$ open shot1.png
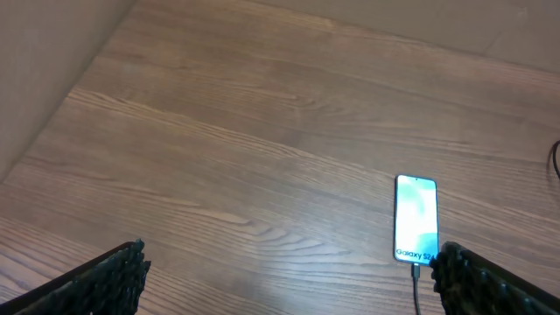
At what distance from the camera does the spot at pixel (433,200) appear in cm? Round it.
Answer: Estimated at 53 centimetres.
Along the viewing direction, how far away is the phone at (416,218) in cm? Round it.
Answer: The phone at (416,218) sits about 51 centimetres away.
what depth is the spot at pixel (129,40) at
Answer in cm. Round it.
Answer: About 66 centimetres.
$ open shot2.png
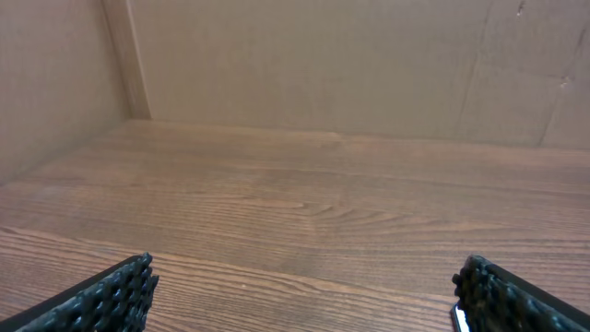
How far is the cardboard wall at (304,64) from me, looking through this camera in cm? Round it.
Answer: The depth is 58 centimetres.
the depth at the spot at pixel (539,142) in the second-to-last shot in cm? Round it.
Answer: Depth: 59 centimetres.
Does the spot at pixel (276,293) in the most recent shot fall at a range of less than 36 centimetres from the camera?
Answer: yep
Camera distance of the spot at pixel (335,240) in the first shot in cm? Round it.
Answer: Looks like 50 centimetres.
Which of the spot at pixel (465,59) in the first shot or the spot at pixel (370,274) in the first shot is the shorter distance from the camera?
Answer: Pretty sure it's the spot at pixel (370,274) in the first shot.
